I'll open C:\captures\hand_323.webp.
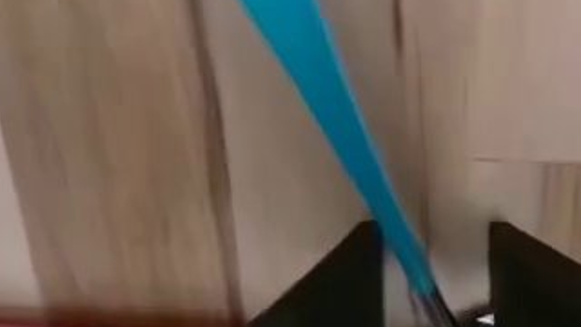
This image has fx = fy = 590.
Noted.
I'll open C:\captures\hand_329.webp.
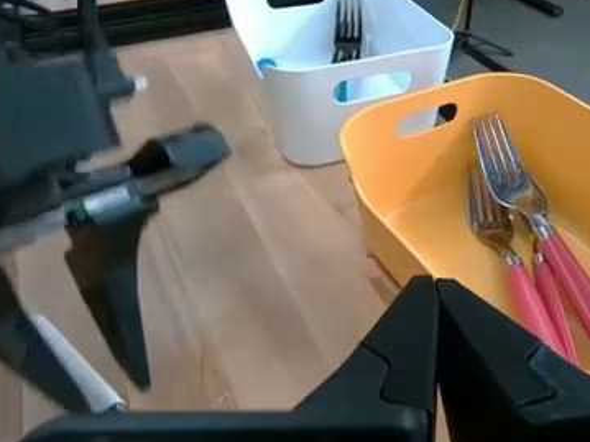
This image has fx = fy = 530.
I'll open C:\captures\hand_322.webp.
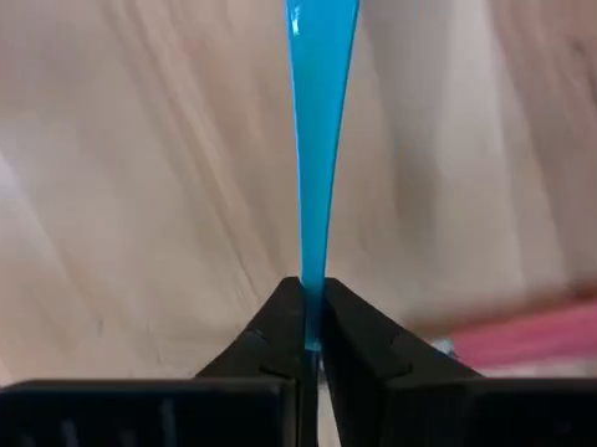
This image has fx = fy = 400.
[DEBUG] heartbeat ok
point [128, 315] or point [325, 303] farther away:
point [128, 315]
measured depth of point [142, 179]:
113 millimetres
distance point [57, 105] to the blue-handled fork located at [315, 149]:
75 millimetres
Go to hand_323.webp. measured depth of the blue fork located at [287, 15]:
84 millimetres
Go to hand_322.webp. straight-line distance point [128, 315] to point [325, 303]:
75 millimetres
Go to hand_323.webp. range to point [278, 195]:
101 millimetres
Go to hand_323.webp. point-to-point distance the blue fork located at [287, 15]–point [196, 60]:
17 millimetres
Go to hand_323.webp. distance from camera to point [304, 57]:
86 millimetres
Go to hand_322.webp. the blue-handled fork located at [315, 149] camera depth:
86 millimetres
